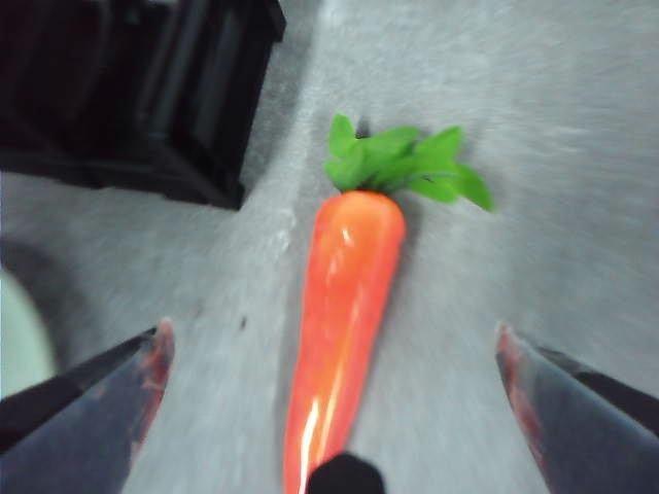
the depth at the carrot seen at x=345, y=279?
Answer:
7.7 inches or so.
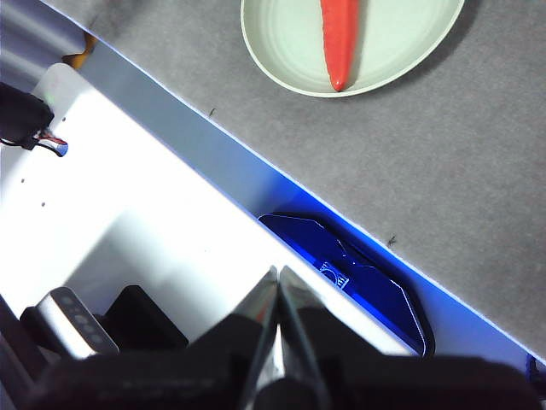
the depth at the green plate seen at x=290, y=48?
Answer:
14.4 inches or so.
